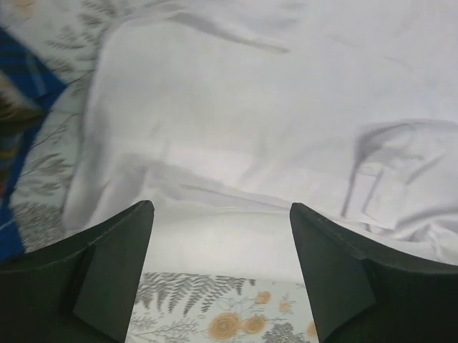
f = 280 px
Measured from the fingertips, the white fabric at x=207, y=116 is 130 mm away.
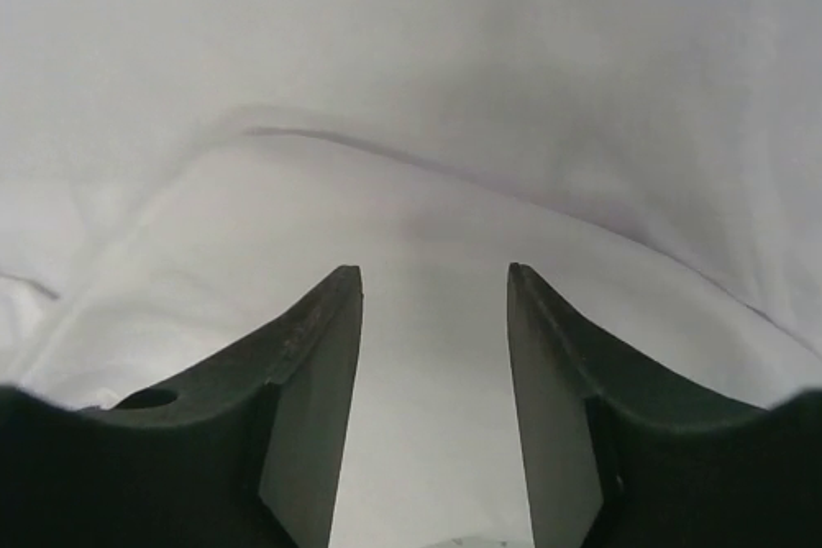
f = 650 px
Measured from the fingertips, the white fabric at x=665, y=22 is 93 mm away.
